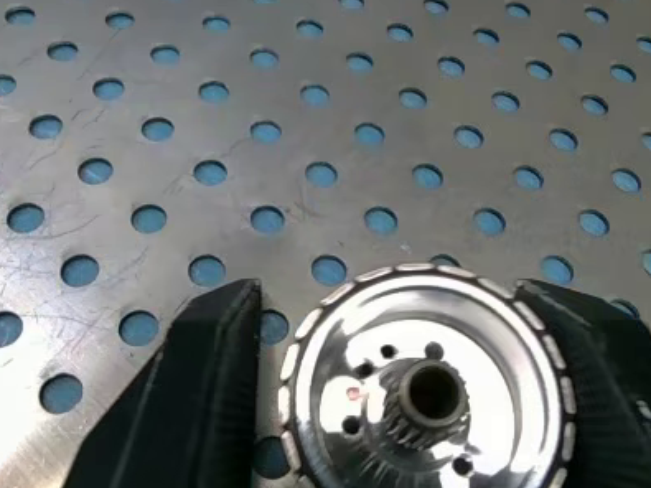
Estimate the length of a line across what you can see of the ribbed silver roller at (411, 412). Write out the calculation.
True span: about 3.7 cm
Edges: (282, 412), (571, 412)
Span in pixels = 571 - 282 = 289 px
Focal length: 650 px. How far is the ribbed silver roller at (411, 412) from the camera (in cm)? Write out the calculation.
Depth = focal length * true span / span in pixels = 650 * 3.7 / 289 = 8.3 cm
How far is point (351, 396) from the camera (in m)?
0.088
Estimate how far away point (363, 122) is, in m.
0.139
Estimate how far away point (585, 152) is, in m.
0.143
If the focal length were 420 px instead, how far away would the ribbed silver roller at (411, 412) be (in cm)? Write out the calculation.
Depth = focal length * true span / span in pixels = 420 * 3.7 / 289 = 5.4 cm
